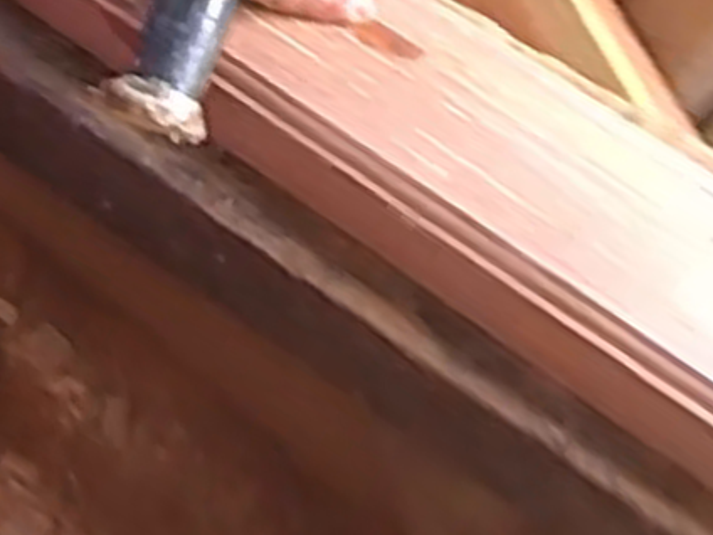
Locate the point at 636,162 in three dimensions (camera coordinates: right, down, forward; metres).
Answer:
(0.118, -0.046, 0.593)

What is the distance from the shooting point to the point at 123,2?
58.7 cm

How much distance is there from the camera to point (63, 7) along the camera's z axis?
61.6 cm

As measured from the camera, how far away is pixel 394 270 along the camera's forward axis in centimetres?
60.6

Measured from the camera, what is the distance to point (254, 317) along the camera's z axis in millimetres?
662

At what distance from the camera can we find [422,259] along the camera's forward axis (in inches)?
23.47

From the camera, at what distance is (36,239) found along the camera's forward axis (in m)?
1.196

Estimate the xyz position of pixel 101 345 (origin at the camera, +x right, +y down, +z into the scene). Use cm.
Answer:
(-23.5, 7.2, 117.1)

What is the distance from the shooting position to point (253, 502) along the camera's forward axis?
112.1cm

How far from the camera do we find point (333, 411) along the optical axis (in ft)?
3.701

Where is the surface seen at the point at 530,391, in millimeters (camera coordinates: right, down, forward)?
(73, 54, 589)

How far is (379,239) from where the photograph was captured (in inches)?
23.74
